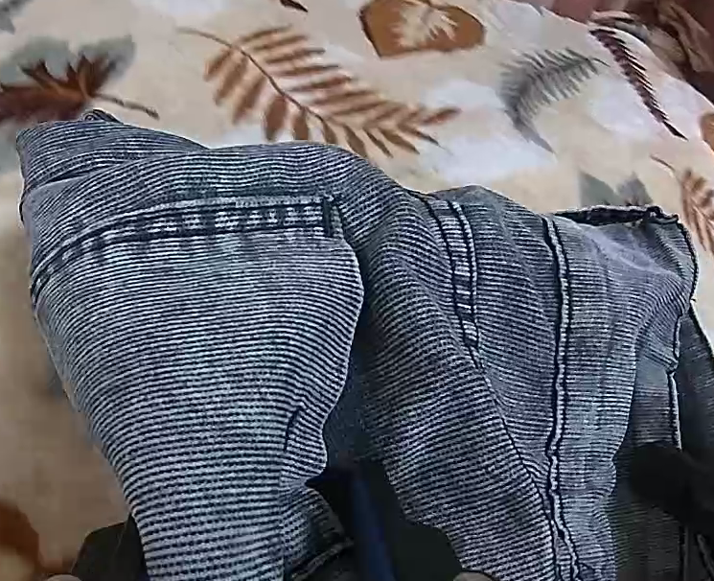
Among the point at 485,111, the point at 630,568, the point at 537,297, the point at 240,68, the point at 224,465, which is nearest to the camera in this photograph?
the point at 224,465

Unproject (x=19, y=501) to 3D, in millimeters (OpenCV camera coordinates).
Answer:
(-114, 73, 168)

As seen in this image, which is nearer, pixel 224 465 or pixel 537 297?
pixel 224 465

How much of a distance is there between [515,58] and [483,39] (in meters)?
0.034

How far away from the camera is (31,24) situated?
1.102ft

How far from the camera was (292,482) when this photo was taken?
103 mm

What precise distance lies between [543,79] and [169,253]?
0.466m

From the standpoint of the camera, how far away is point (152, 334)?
0.107m

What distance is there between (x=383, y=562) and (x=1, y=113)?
0.310 metres

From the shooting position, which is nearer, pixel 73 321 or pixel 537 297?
pixel 73 321

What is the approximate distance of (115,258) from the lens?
115 mm

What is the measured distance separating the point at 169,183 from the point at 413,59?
13.81 inches

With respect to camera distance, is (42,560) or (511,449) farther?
(42,560)

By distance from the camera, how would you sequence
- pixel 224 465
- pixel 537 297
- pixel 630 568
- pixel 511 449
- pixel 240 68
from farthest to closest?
pixel 240 68
pixel 630 568
pixel 537 297
pixel 511 449
pixel 224 465

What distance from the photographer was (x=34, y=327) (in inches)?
8.27

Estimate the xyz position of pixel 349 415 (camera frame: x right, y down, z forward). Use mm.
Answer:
(-1, 26, 121)

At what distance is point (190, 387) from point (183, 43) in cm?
32.9

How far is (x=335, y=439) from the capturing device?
0.385 feet

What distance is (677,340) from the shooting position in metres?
0.184

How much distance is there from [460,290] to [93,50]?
12.28 inches

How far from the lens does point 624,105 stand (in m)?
0.514

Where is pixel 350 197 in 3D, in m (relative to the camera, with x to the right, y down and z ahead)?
(-0.001, -0.022, 0.141)

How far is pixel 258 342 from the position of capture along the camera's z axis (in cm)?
11.1
